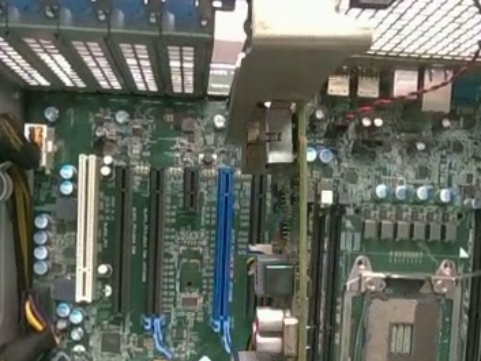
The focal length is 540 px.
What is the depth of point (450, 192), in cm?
33.0
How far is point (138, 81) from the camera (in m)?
0.290
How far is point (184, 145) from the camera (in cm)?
32.5
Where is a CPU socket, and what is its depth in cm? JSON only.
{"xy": [401, 318], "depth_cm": 33.9}
